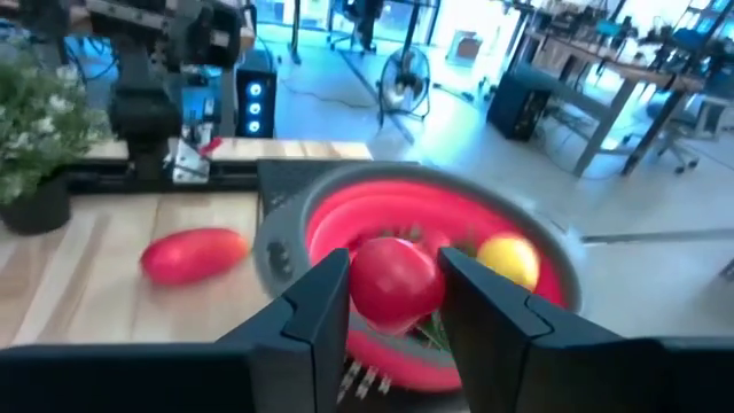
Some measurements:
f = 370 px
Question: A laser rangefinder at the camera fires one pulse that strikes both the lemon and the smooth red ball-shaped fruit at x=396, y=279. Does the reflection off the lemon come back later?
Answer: yes

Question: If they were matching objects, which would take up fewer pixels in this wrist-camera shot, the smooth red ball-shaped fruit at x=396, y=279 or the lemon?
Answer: the lemon

